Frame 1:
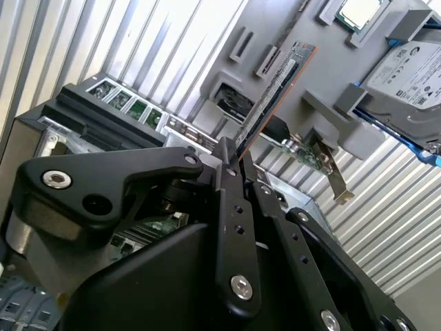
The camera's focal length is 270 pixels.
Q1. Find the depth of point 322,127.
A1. I'd say 37.1 centimetres.

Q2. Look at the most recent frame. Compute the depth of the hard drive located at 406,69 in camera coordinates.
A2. I'd estimate 28.4 centimetres.

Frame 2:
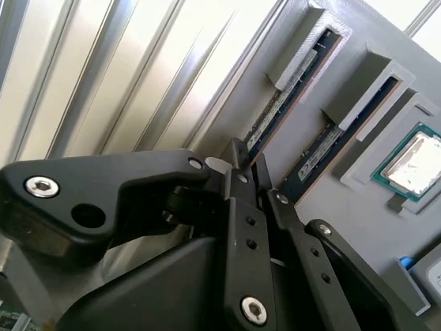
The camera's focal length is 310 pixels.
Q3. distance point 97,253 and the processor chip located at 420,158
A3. Close to 16.5 centimetres.

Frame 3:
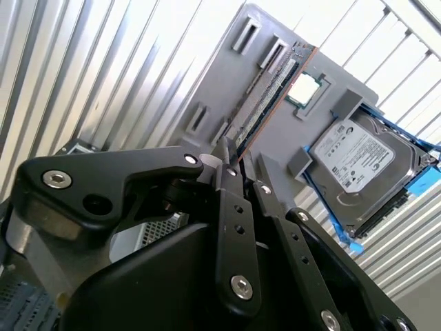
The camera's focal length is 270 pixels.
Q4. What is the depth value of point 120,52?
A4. 31.4 centimetres.

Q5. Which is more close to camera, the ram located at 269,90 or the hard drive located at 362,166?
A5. The ram, by the look of it.

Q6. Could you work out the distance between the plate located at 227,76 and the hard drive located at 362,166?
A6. Just about 18.1 centimetres.

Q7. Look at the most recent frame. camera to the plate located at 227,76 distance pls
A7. The plate located at 227,76 sits about 32.6 centimetres away.

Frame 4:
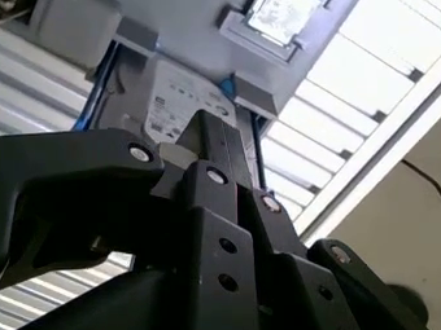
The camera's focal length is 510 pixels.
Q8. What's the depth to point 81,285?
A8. Roughly 48.2 centimetres from the viewpoint.

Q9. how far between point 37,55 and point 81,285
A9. I'd say 23.0 centimetres.

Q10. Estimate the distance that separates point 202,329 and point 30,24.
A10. About 27.7 centimetres apart.

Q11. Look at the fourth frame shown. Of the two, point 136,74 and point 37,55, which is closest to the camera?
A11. Point 136,74, it seems.

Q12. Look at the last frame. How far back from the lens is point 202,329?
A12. Maybe 6.9 centimetres.

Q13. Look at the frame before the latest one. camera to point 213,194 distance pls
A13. The camera is 10.0 centimetres from point 213,194.

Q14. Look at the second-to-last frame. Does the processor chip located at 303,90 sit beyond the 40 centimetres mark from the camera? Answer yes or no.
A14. No

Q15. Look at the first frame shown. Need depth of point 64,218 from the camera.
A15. The depth is 6.1 centimetres.

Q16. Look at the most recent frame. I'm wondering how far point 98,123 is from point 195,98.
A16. About 9.2 centimetres apart.

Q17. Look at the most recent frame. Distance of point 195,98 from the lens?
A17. About 32.5 centimetres from the camera.

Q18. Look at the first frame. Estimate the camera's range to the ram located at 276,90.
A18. Roughly 13.1 centimetres.

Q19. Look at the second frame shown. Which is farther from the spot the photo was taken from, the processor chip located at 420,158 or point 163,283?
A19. That's the processor chip located at 420,158.

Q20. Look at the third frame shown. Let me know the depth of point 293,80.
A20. I'd estimate 12.5 centimetres.

